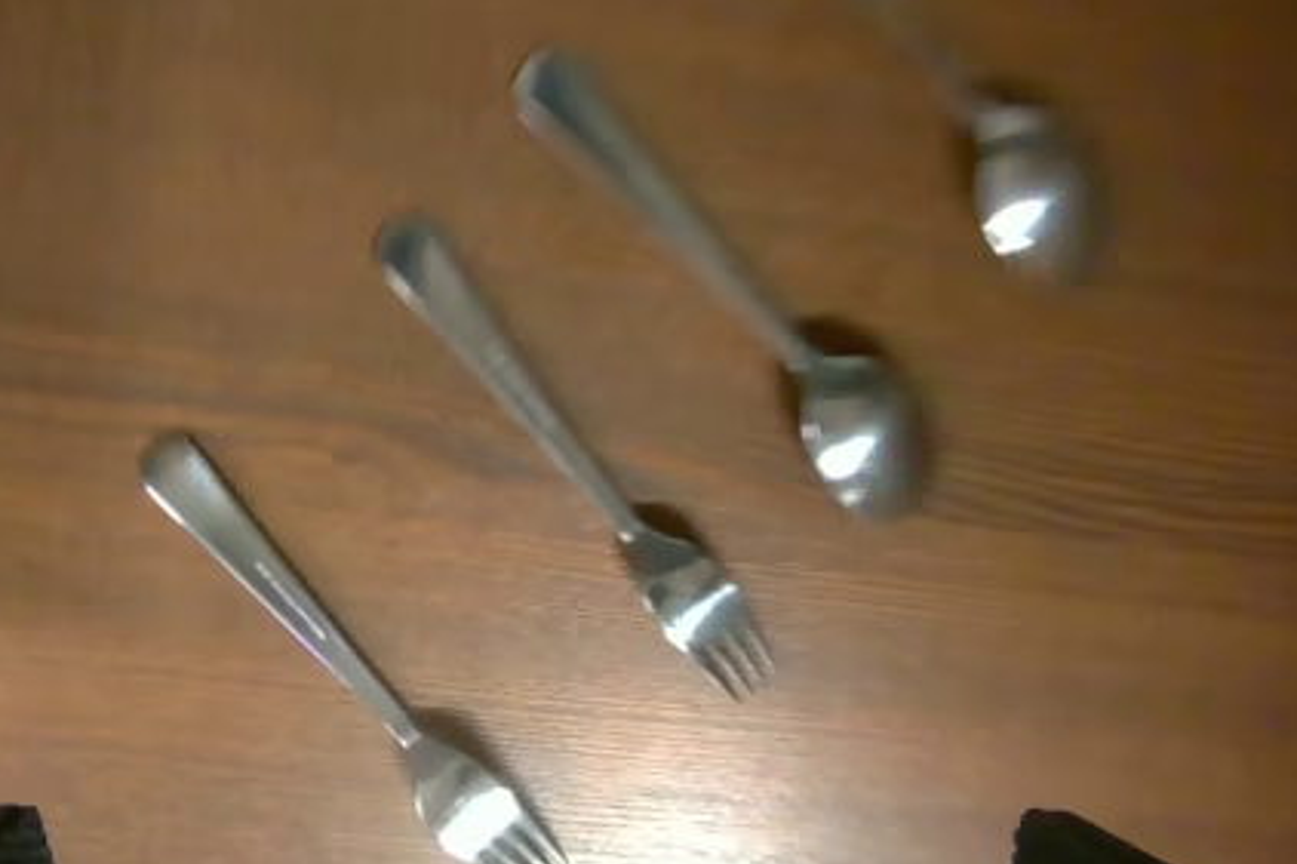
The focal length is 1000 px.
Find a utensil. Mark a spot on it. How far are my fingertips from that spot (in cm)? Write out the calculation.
Where the fingertips would meet: pixel (517, 857), depth ≈ 9.5 cm
Utensil: pixel (859, 413), depth ≈ 31.7 cm
Ahead = object depth − fingertip depth = 31.7 − 9.5 = 22.2 cm
Right of the fingertips ≈ 10.8 cm
Down from the fingertips ≈ -6.0 cm
Straight-line distance = √(ahead² + right² + down²) = √(22.2² + 10.8² + (-6.0)²) = 25.4 cm
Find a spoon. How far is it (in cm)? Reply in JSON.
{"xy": [1037, 189], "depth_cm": 31.8}
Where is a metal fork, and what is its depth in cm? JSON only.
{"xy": [484, 828], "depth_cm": 32.3}
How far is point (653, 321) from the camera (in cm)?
31.1
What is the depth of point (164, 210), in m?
0.287
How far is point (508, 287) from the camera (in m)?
0.303
